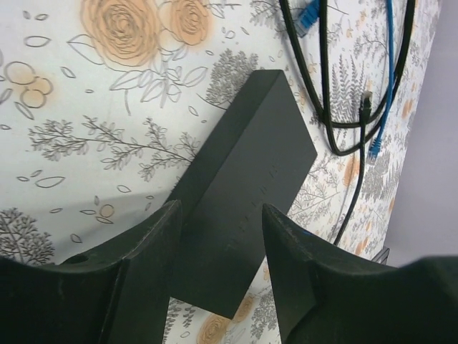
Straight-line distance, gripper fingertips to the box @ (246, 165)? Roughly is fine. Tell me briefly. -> Around 4 centimeters to the box @ (246, 165).
